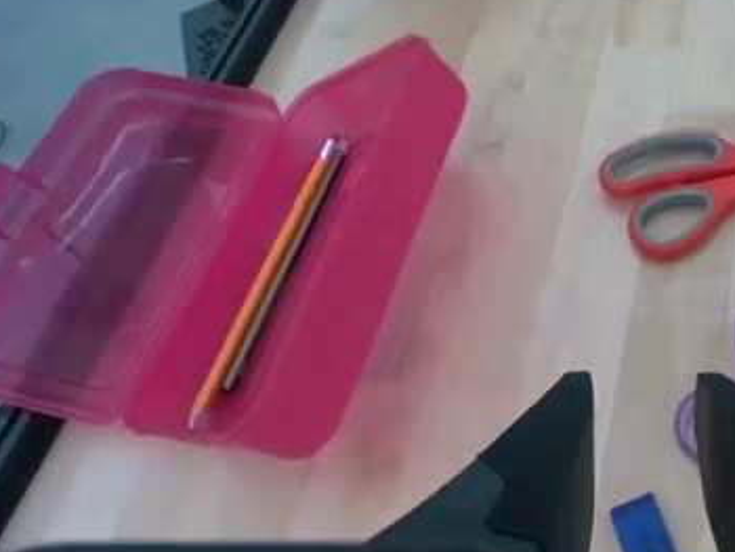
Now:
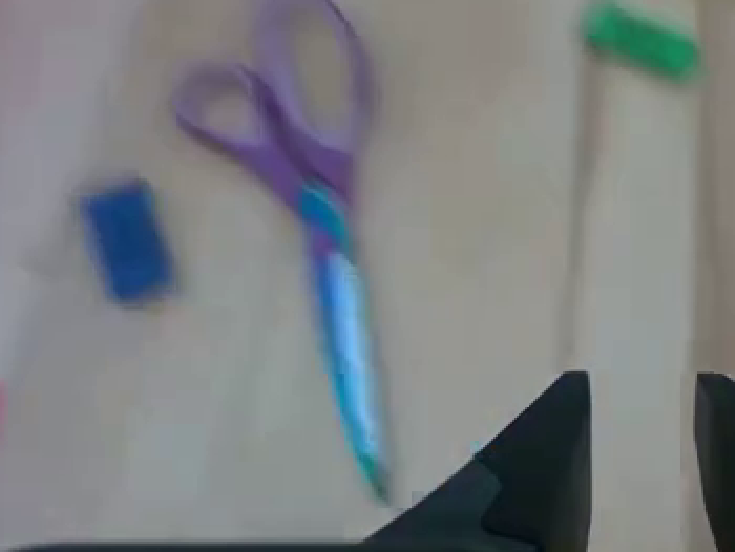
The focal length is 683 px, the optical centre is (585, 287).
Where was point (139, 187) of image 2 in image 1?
[652, 502]
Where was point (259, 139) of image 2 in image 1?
out of view
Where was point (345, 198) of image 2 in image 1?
out of view
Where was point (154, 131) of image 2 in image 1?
[654, 444]
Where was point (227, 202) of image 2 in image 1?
hidden
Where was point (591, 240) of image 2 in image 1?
out of view
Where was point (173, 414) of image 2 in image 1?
out of view
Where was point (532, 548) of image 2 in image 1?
on the gripper
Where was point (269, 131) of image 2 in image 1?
out of view
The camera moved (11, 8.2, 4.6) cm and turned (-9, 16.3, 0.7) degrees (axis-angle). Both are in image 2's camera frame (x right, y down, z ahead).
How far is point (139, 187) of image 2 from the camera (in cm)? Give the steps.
Same point in image 1: (652, 502)
Lens distortion: small
With the camera's turn undone = (652, 502) rotated by (9, -16.3, -0.7) degrees = (459, 390)
Disparity in x = 459 - 139 = 320 px
Pixels from centre = 459 - 585 = -126 px
Depth = (focal length * move right - pixels from centre * move ahead) / disparity = (683 * 11 - (-126) * 4.6) / 320 = (7513 - (-579.6)) / 320 = 8092.6 / 320 = 25.3 cm
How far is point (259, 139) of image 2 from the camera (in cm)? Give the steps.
Same point in image 1: out of view, so can't triangulate
Depth by eye: about 25.2 cm
